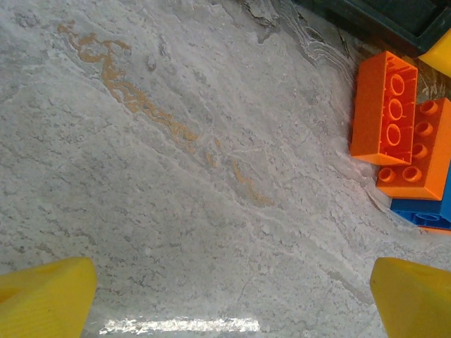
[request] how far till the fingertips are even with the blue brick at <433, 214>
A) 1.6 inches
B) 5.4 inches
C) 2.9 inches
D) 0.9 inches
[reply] C)
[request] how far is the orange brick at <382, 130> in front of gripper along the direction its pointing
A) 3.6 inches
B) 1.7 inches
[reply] A)
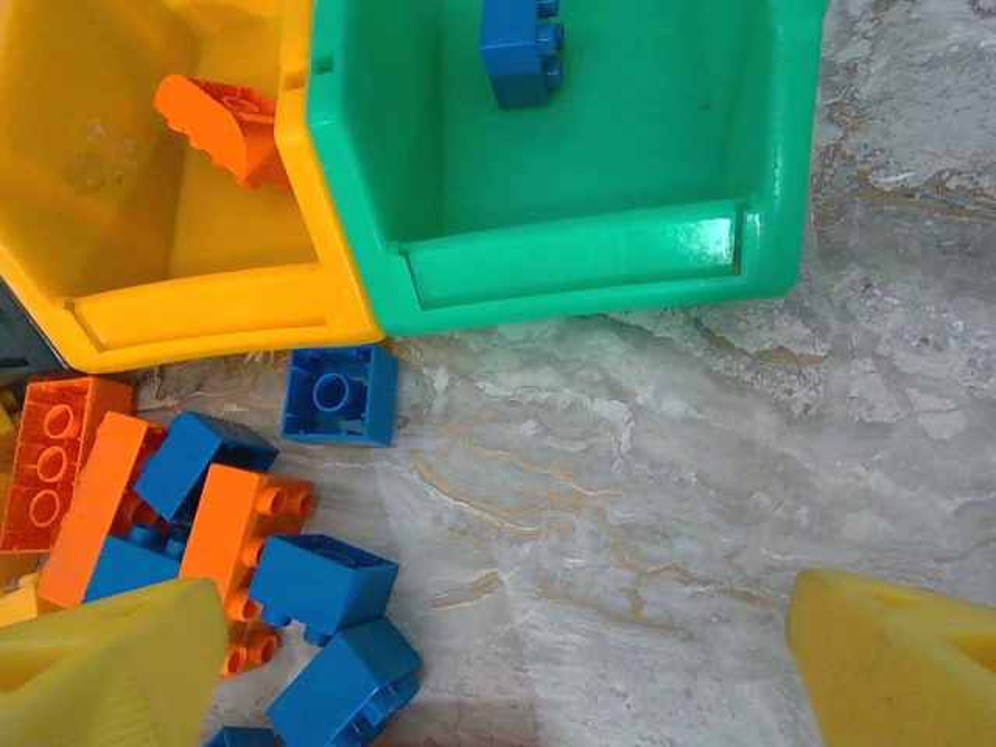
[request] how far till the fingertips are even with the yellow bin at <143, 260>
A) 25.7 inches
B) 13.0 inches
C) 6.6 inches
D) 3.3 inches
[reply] C)
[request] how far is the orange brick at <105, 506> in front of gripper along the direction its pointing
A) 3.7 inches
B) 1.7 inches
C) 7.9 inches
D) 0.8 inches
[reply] A)
